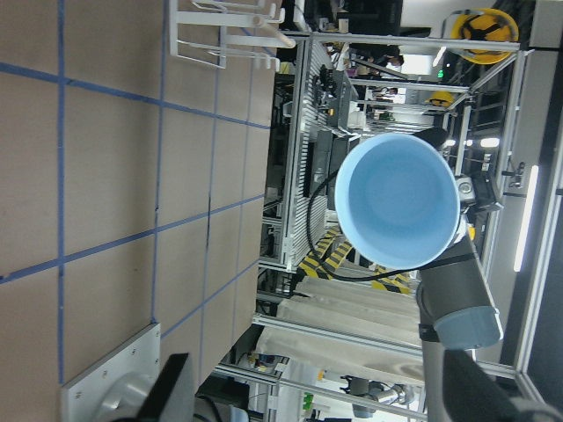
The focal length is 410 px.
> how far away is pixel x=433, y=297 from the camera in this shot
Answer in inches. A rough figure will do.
16 in
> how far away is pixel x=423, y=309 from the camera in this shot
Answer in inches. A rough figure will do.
18 in
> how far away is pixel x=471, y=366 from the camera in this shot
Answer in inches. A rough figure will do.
5 in
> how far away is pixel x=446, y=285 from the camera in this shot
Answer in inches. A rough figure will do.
16 in
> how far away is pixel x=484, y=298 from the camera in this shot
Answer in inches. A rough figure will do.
15 in
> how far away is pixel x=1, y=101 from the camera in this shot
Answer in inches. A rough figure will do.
12 in
